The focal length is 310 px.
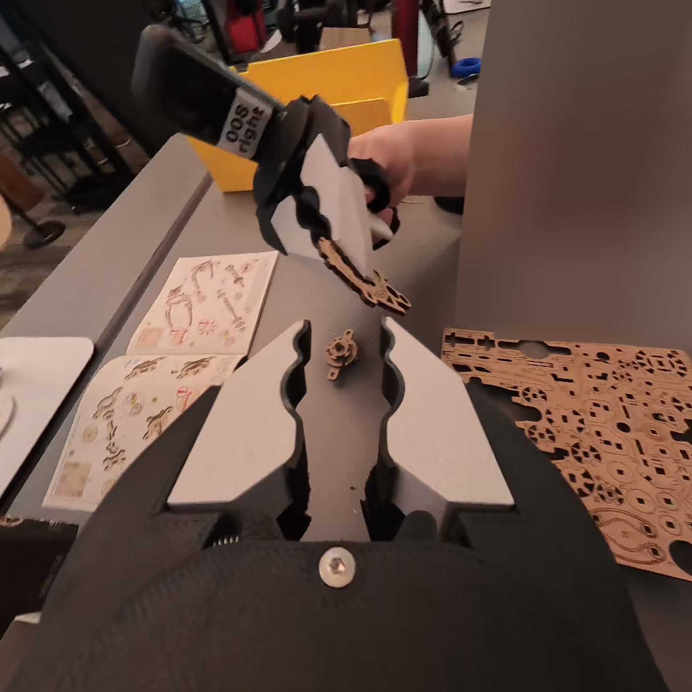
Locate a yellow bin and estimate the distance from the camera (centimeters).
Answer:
(337, 86), 52.3 centimeters

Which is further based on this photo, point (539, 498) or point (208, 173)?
point (208, 173)

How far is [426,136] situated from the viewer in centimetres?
27.2

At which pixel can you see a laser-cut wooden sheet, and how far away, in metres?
[600, 441], 0.201 metres

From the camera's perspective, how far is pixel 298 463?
0.244 ft

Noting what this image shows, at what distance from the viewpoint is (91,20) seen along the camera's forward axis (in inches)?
27.27

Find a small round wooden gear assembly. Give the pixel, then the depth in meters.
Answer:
(340, 352), 0.274 meters

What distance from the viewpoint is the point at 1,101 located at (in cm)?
157.1

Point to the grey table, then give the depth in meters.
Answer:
(337, 441), 0.249 meters

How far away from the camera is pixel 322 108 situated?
7.58 inches

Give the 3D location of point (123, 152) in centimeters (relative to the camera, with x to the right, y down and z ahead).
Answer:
(-176.6, -154.0, 251.9)

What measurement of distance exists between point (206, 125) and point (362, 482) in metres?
0.265

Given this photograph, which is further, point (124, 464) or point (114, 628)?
point (124, 464)

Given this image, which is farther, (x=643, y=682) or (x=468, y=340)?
(x=468, y=340)

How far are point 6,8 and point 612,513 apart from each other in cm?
279.0

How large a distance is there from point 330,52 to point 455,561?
659 mm

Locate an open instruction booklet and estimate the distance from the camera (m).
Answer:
(176, 364), 0.304 m

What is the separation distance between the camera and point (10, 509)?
0.854ft

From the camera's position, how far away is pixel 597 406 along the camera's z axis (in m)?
0.219

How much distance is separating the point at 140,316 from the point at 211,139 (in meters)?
0.241

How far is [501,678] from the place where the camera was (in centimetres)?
3.9

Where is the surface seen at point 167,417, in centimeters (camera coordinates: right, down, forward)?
(-15.4, 6.1, 27.0)
